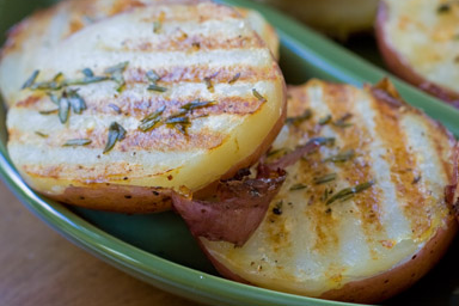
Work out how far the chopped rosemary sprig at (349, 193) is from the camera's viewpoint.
The chopped rosemary sprig at (349, 193) sits about 23.0 centimetres away.

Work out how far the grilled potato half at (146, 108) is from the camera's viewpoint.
The grilled potato half at (146, 108) sits about 23.0 centimetres away.

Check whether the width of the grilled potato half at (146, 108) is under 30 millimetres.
no

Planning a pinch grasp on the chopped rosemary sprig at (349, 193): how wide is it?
It's about 0.2 centimetres across.

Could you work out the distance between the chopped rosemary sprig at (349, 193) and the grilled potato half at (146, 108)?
Just about 4.7 centimetres.

